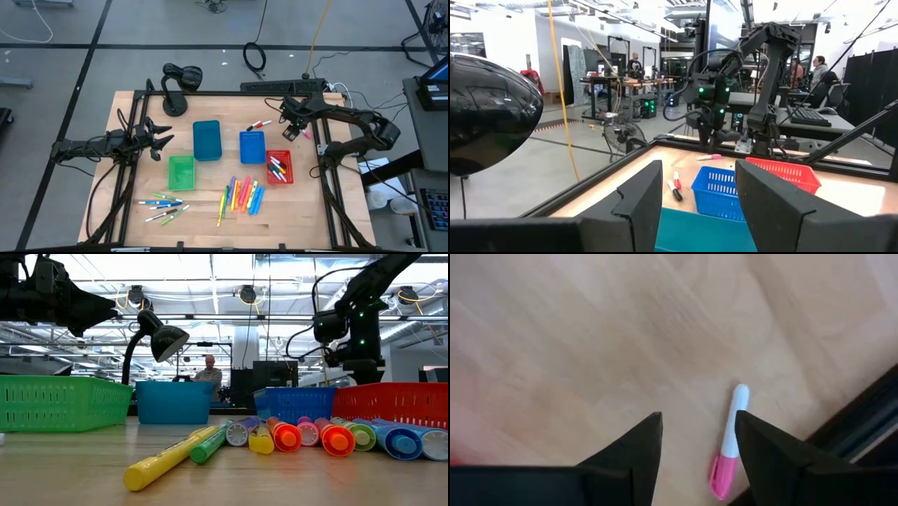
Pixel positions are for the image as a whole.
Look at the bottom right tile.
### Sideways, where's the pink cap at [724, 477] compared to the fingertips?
right 0.027 m

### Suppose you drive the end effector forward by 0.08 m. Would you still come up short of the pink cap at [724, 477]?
no

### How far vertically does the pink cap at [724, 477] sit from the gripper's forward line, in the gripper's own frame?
down 0.073 m

